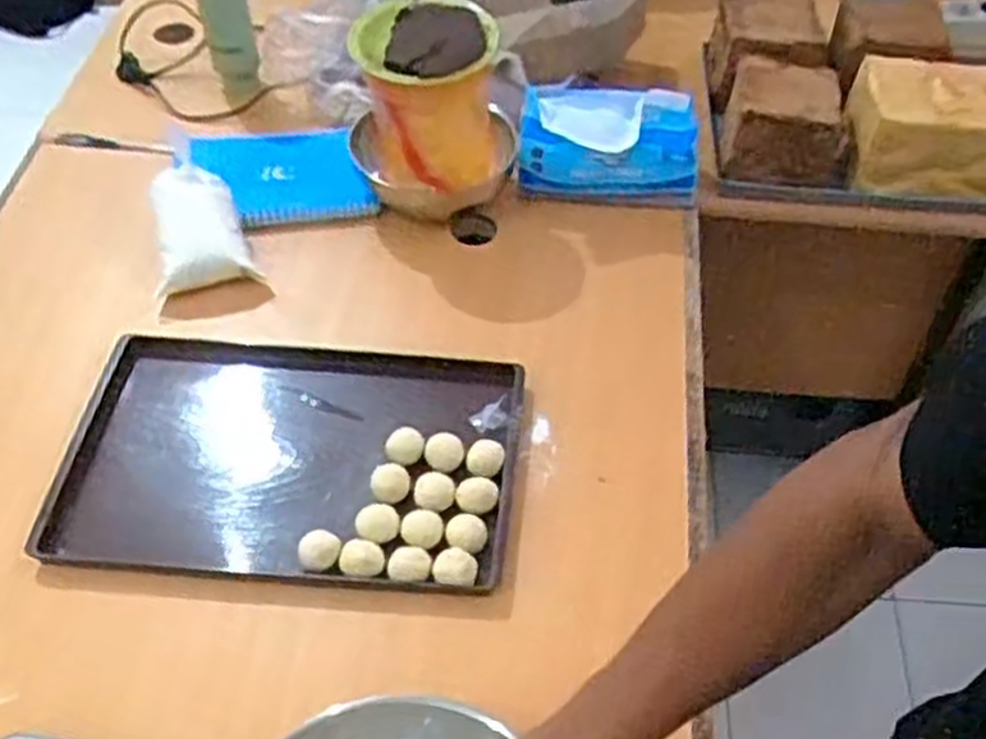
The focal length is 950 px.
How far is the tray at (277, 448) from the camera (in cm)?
81.6
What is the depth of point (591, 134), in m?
0.98
